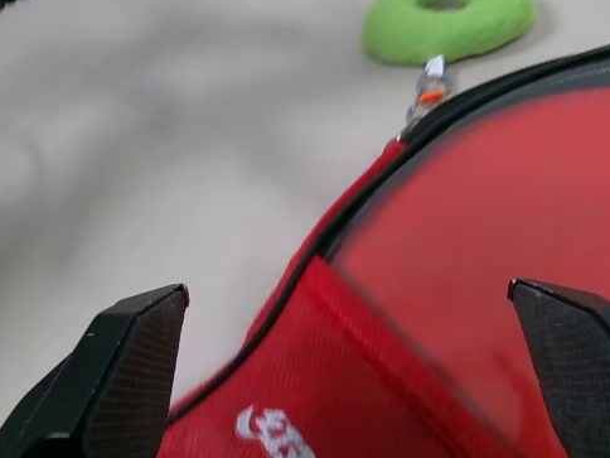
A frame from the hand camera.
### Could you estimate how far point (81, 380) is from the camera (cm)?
I'd say 6.3 cm.

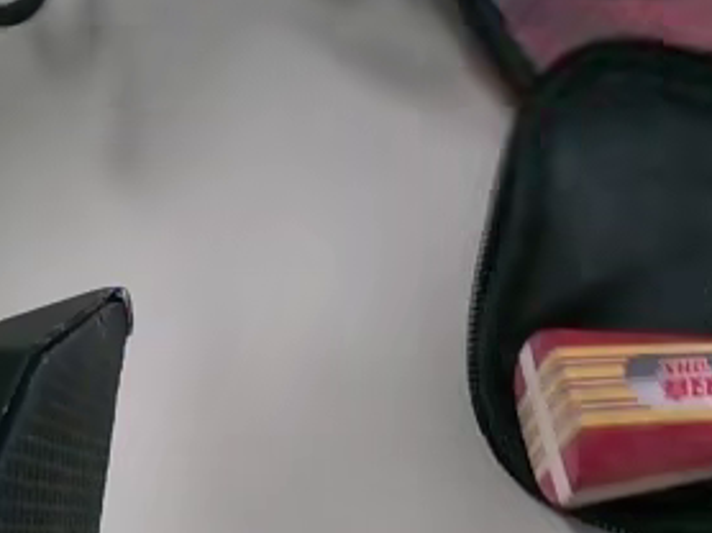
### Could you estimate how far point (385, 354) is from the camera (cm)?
I'd say 23.1 cm.

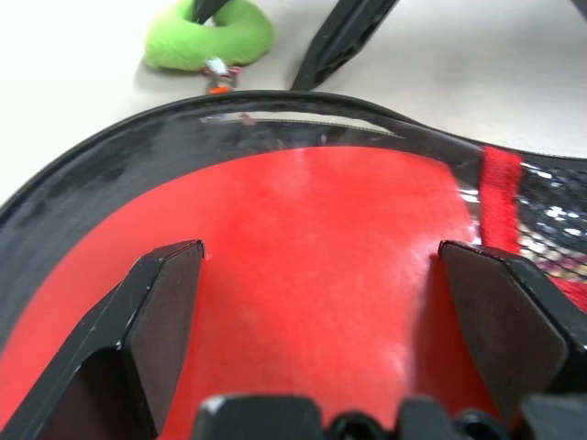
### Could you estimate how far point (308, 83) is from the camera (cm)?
I'd say 16.4 cm.

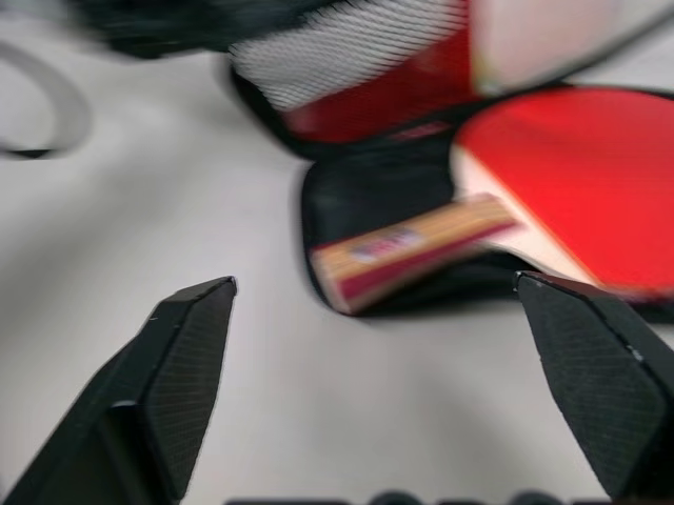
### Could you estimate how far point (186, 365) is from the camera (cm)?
I'd say 7.2 cm.

